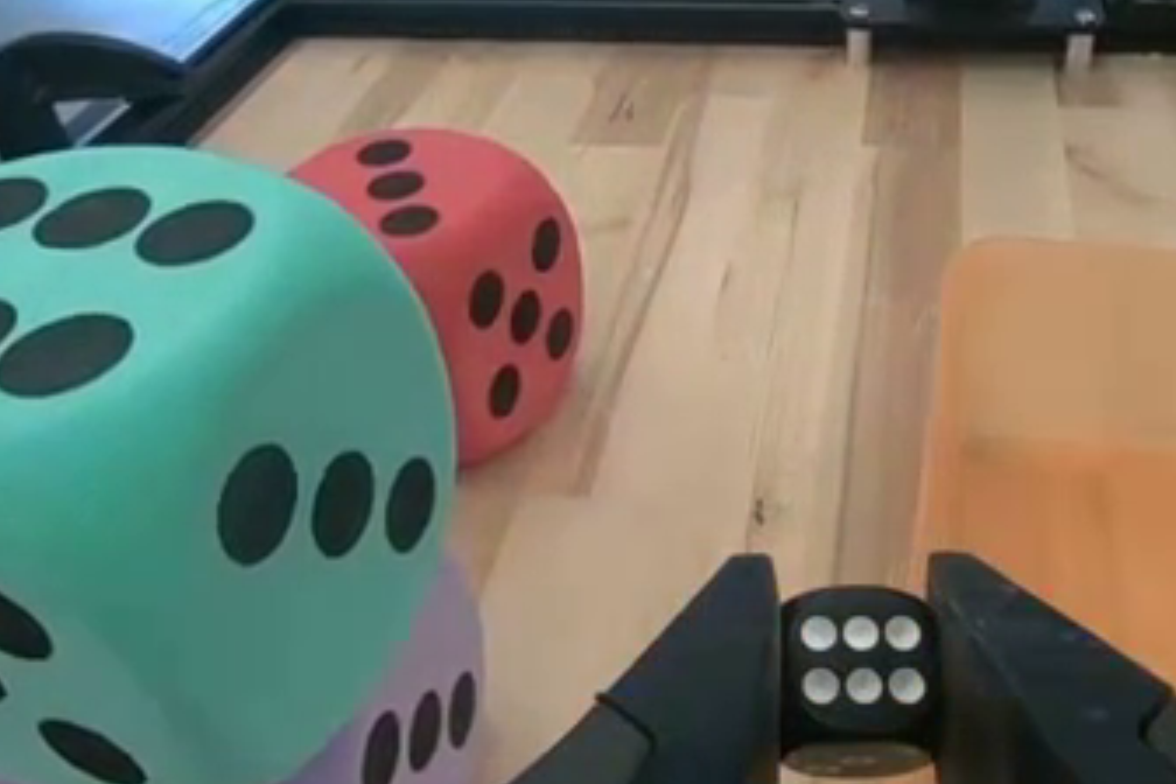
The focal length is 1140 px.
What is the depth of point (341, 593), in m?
0.179
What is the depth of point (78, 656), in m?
0.146
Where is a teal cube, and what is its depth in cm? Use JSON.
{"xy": [64, 449], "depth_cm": 13.6}
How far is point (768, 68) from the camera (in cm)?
56.3
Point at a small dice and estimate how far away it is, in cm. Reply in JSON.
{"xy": [859, 631], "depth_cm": 9.7}
